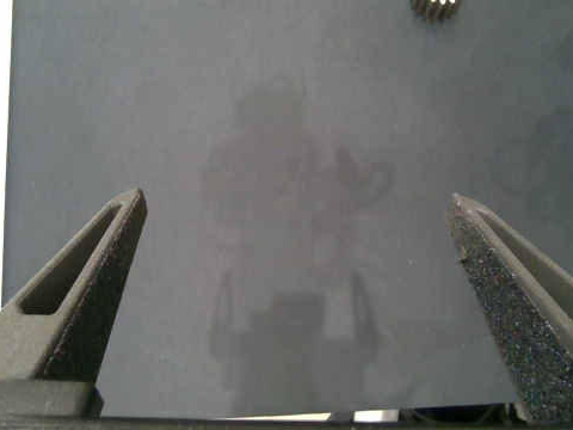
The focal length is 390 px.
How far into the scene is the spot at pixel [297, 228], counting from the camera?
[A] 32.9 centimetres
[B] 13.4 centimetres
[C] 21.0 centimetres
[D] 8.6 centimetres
A

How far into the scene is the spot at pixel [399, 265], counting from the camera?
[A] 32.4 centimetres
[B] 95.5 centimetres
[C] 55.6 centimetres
A

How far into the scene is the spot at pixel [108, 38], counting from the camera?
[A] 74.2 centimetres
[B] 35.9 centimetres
B

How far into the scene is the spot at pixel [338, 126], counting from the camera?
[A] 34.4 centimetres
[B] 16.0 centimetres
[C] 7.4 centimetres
A

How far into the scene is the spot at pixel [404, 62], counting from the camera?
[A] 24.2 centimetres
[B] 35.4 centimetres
B

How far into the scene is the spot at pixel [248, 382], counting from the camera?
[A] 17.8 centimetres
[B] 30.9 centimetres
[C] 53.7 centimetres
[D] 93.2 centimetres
B

